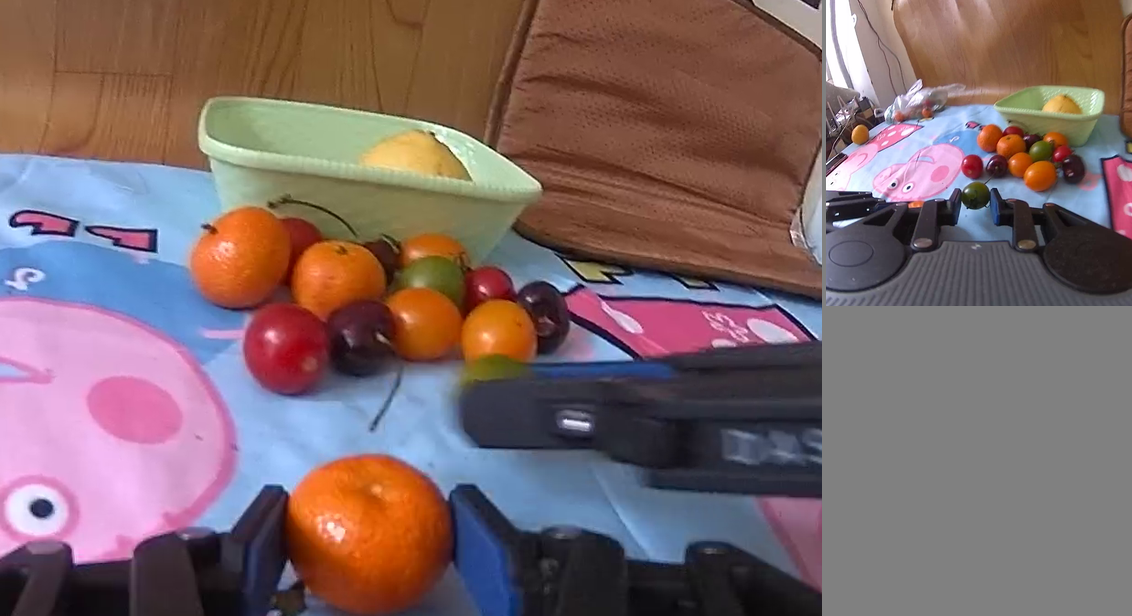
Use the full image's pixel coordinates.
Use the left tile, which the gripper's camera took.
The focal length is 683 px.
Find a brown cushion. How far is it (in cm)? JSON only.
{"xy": [662, 108], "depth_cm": 50.8}
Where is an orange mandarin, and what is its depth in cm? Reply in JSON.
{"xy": [366, 534], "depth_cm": 12.9}
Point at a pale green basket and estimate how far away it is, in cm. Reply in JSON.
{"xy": [270, 163], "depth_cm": 27.7}
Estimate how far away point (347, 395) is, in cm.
23.2
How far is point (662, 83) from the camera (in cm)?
49.4
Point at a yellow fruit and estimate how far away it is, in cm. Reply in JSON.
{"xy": [418, 156], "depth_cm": 31.8}
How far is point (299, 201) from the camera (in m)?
0.293
